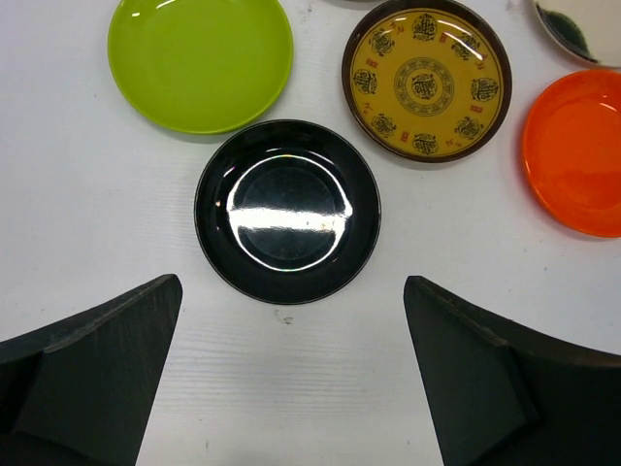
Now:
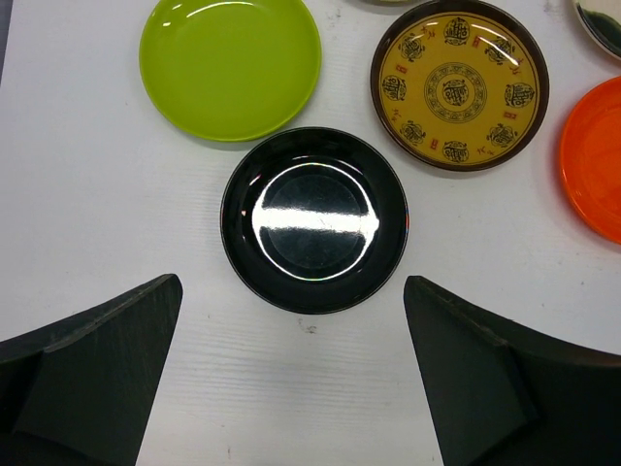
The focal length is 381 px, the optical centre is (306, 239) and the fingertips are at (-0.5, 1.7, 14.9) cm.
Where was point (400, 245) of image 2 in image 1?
[373, 235]
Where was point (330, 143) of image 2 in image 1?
[303, 135]
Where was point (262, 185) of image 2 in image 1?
[236, 177]
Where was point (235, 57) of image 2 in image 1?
[206, 50]
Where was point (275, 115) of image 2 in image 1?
[247, 107]
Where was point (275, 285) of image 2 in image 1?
[250, 276]
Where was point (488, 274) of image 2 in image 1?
[458, 262]
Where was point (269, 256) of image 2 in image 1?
[244, 248]
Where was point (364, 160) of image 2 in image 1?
[336, 152]
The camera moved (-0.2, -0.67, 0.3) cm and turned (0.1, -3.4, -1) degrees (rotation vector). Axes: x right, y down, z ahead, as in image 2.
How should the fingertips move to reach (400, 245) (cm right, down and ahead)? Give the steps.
Match in image 1: (373, 235)
Lens distortion: small
With the camera's turn undone = (373, 235) rotated by (-0.1, 3.4, 1) degrees = (397, 237)
Parallax in y = 237 - 245 = -8 px, too small to triangulate
Depth by eye ≈ 30.2 cm
Right of the camera = (x - centre x) * depth / focal length = (400 - 306) * 30.2 / 381 = 7.5 cm
Down from the camera = (y - centre y) * depth / focal length = (245 - 239) * 30.2 / 381 = 0.5 cm
From the fingertips = (right, down, depth) - fingertips = (7.5, 0.5, 30.2) - (-0.5, 1.7, 14.9) = (8.0, -1.2, 15.3) cm
Is that point where the fingertips would close? no
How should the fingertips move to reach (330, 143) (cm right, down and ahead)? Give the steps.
Match in image 1: (303, 135)
Lens distortion: small
With the camera's turn undone = (303, 135) rotated by (-0.1, 3.4, 1) degrees = (327, 136)
Parallax in y = 136 - 143 = -7 px, too small to triangulate
Depth by eye ≈ 31.0 cm
Right of the camera = (x - centre x) * depth / focal length = (330 - 306) * 31.0 / 381 = 2.0 cm
Down from the camera = (y - centre y) * depth / focal length = (143 - 239) * 31.0 / 381 = -7.8 cm
From the fingertips = (right, down, depth) - fingertips = (2.0, -7.8, 31.0) - (-0.5, 1.7, 14.9) = (2.5, -9.5, 16.1) cm
Is that point where the fingertips would close? no
